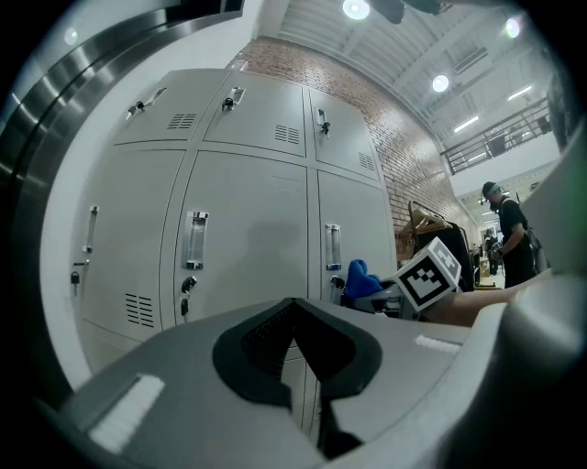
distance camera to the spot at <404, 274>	6.1 in
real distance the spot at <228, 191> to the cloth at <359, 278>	12.1 in
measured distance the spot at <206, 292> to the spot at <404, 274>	12.6 in
